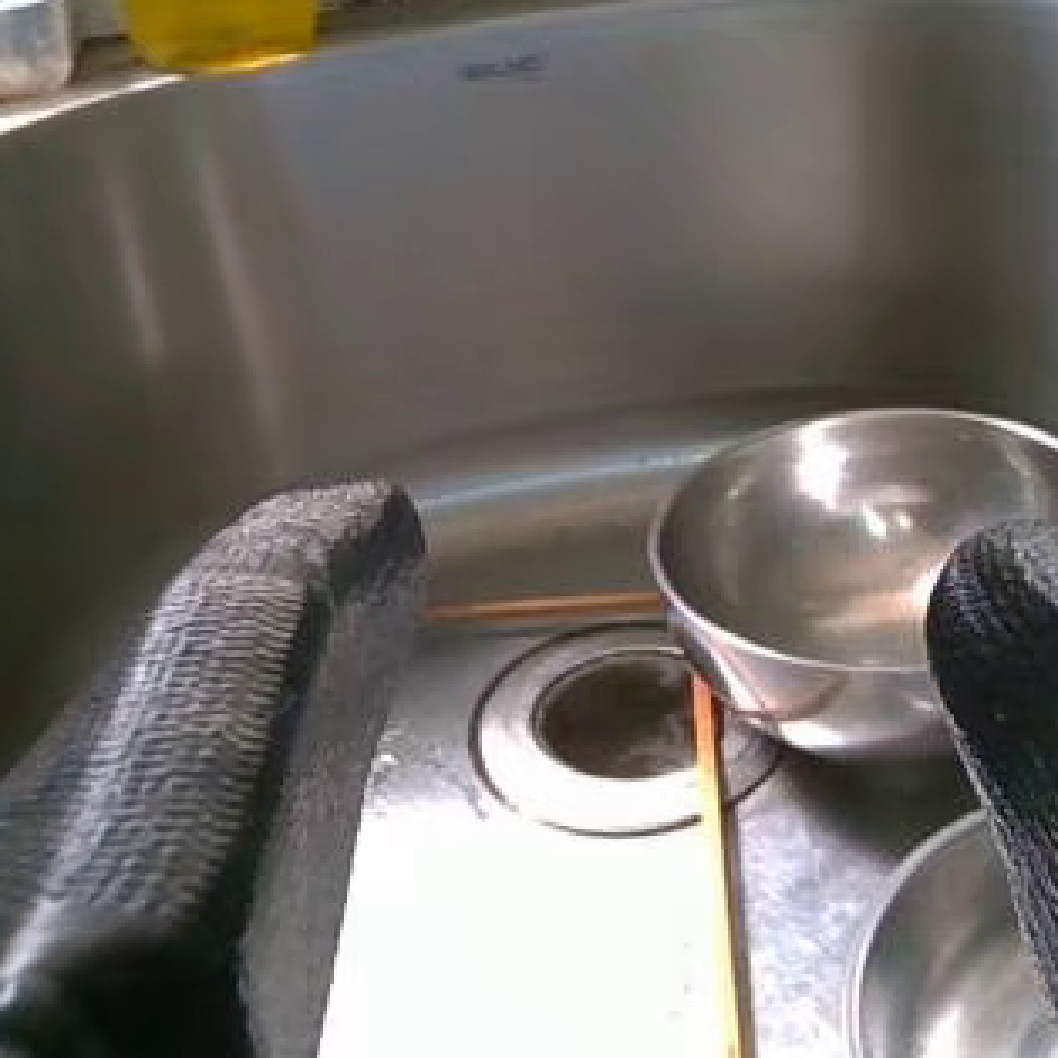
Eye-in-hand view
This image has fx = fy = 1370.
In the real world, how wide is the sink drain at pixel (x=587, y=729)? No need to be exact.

Roughly 8 cm

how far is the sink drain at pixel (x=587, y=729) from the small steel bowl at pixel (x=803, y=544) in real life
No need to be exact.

Roughly 10 cm

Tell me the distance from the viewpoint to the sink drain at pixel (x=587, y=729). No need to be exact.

Roughly 48 cm

